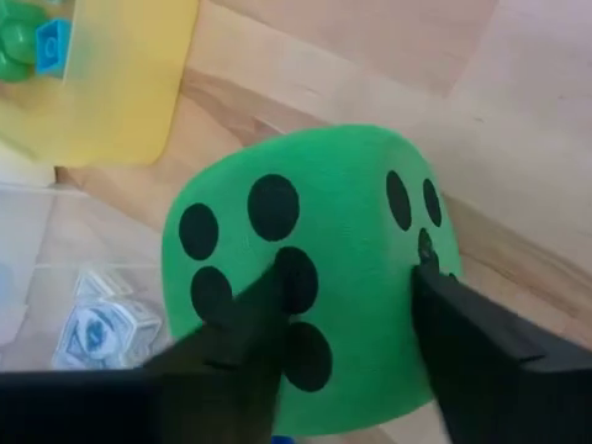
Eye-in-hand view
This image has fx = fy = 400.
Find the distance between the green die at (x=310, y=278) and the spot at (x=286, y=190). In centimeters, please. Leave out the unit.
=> 2.1
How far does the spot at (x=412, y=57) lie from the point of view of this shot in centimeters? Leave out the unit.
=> 14.3
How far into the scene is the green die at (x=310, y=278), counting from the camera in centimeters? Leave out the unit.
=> 9.0
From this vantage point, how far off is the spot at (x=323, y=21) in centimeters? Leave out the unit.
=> 16.2
